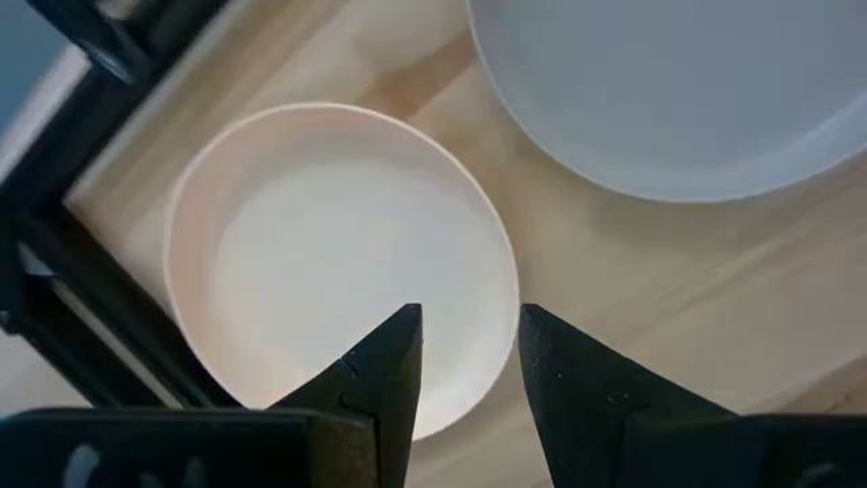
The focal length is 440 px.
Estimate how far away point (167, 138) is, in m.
0.231
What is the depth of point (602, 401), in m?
0.065
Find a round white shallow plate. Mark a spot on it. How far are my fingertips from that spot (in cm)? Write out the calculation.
Where the fingertips would meet: at (476, 324), depth ≈ 11.0 cm
Round white shallow plate: at (335, 224), depth ≈ 23.2 cm
Forward = object depth − fingertip depth = 23.2 − 11.0 = 12.2 cm
Right of the fingertips ≈ -6.3 cm
Down from the fingertips ≈ -3.1 cm
Straight-line distance = √(forward² + right² + down²) = √(12.2² + (-6.3)² + (-3.1)²) = 14.1 cm
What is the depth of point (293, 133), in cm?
21.9
